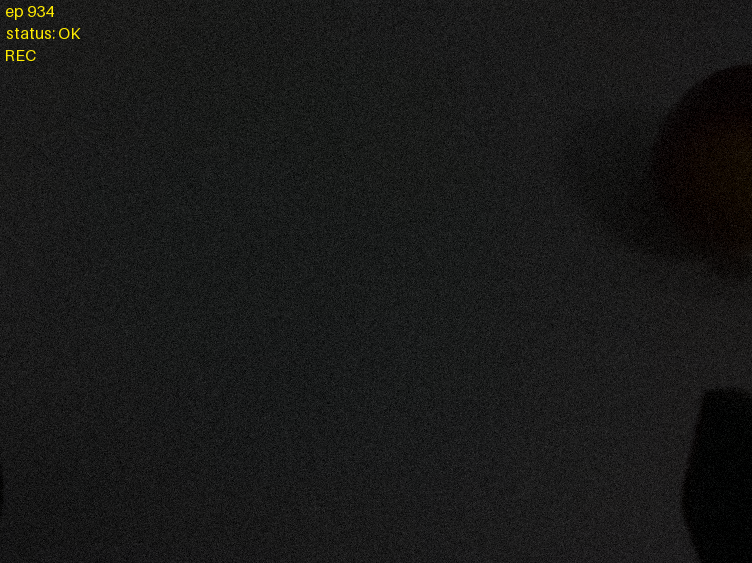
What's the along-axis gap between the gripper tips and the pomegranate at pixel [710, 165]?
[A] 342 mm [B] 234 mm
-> B
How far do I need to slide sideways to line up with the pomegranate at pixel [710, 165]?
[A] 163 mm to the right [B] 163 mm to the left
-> A
